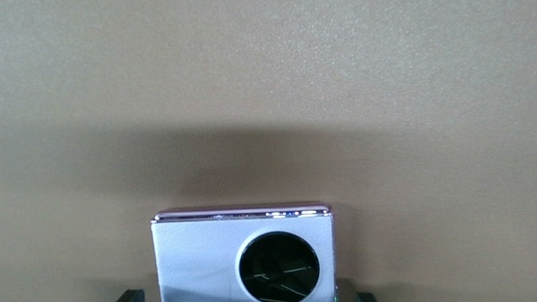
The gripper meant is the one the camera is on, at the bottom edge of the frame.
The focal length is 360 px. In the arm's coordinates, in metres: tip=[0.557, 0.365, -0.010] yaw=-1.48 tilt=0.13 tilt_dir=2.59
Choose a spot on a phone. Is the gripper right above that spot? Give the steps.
Phone: pixel (244, 300)
Spot straight below the gripper: (250, 300)
Gap right in the image ~ 0.000 m
Gap up in the image ~ 0.010 m
Image right, in the arm's axes = (cos(yaw), sin(yaw)) = (cos(-1.48), sin(-1.48)) = (0.091, -0.996)
Image up, in the arm's axes = (-sin(yaw), cos(yaw)) = (0.996, 0.091)
Move = gap right * image right + gap up * image up = 0.000 * (0.091, -0.996) + 0.010 * (0.996, 0.091) = (0.010, 0.001) m
New position = tip + move = (0.557, 0.365) + (0.010, 0.001) = (0.567, 0.366) m
Distance to move = sqrt(0.010**2 + 0.001**2) = 0.010 m
Lined up (within 0.02 m)? 0.010 < 0.02, so yes
